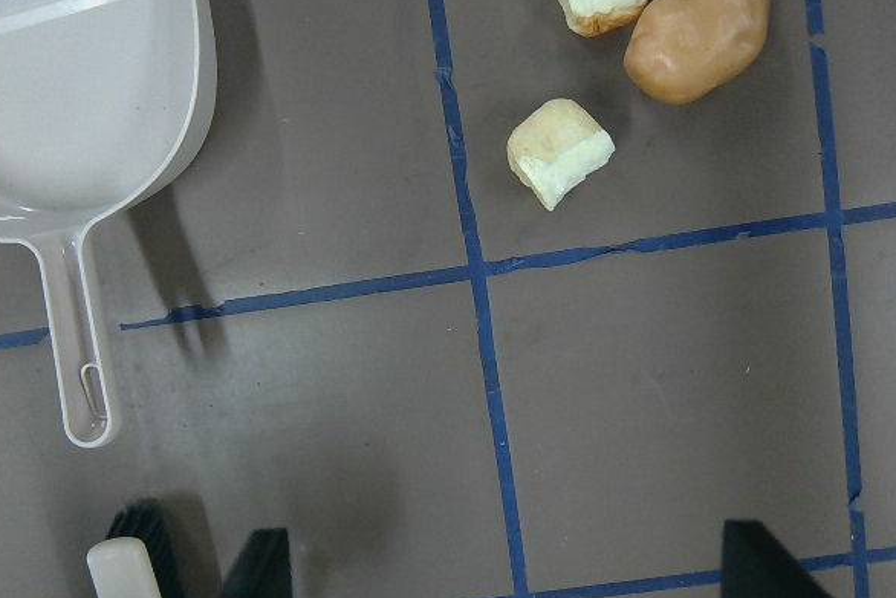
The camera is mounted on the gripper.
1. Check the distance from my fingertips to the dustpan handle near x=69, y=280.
The gap between the jaw tips and the dustpan handle is about 35.6cm.
